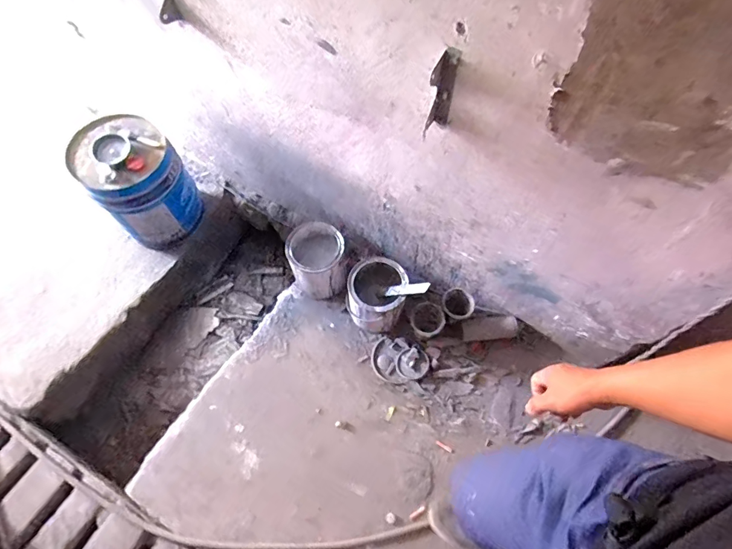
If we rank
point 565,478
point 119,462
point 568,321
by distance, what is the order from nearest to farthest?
point 565,478, point 568,321, point 119,462

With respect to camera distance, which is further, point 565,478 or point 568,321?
point 568,321

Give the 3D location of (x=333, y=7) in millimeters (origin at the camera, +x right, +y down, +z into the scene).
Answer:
(-53, -457, 747)

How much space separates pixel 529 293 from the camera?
116.1 cm

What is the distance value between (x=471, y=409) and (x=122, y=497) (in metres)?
0.989

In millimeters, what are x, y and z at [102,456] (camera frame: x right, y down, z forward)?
(-833, 578, 1429)

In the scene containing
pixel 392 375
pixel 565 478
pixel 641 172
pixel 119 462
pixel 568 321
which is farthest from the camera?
pixel 119 462

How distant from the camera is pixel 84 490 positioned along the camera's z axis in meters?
1.196

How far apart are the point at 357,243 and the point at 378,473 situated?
0.725 meters

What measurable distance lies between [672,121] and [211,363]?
4.887 feet

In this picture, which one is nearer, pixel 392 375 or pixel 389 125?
pixel 389 125

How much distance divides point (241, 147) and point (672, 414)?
1.330m

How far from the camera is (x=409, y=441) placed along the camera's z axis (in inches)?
47.87

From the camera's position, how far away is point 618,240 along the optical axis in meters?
0.816

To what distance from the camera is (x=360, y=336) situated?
1.363 m

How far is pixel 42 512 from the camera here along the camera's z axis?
4.109ft

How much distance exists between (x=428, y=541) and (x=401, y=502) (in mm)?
113

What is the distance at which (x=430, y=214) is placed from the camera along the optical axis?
1116mm

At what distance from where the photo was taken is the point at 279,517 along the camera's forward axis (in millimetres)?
1156

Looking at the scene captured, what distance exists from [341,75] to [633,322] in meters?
0.869

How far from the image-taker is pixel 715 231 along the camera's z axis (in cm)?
68.2

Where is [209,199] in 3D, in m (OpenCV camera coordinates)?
(-0.563, -0.275, 1.613)

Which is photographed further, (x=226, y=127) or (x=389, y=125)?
(x=226, y=127)
